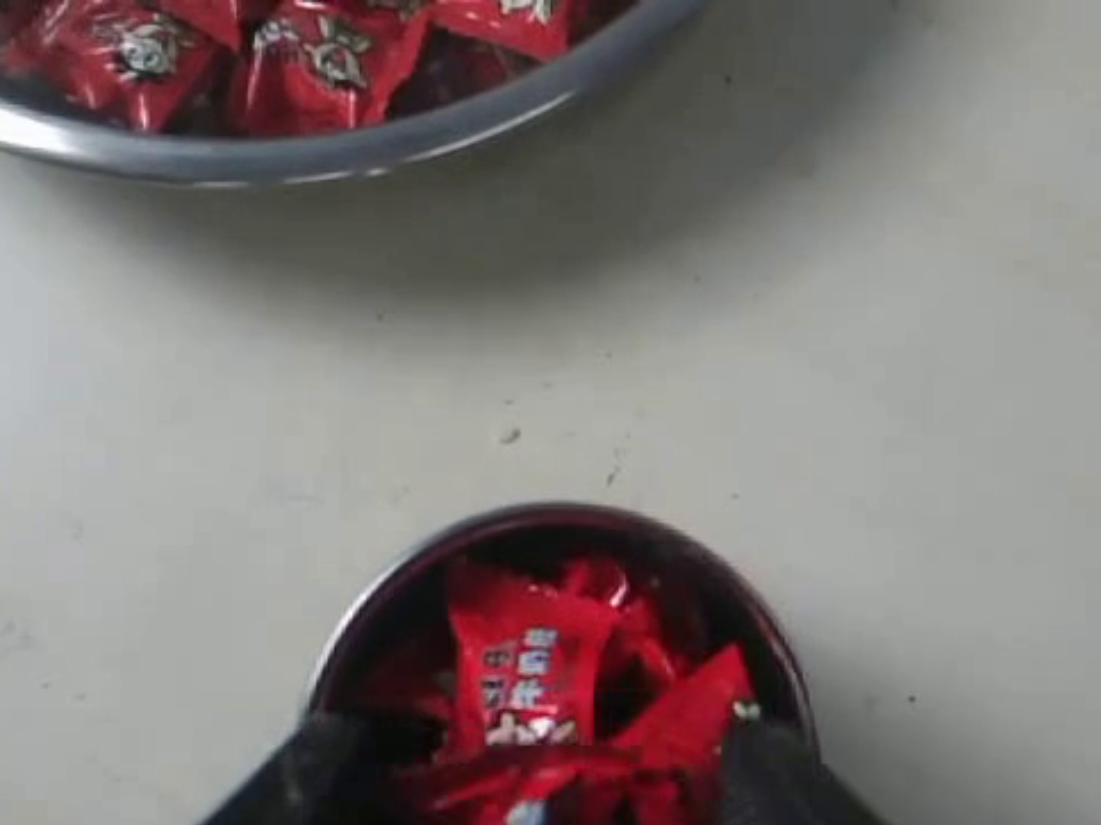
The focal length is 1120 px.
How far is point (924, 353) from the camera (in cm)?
22.8
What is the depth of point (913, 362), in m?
0.227
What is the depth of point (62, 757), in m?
0.216
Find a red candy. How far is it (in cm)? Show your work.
Location: (321, 69)
Endpoints: (239, 65), (408, 75)
Size in pixels = √((408 - 239)² + (75 - 65)²) = 169 px
True size ≈ 3.1 cm
Depth = focal length · true size / size in pixels = 1120 · 3.1 / 169 = 20.5 cm
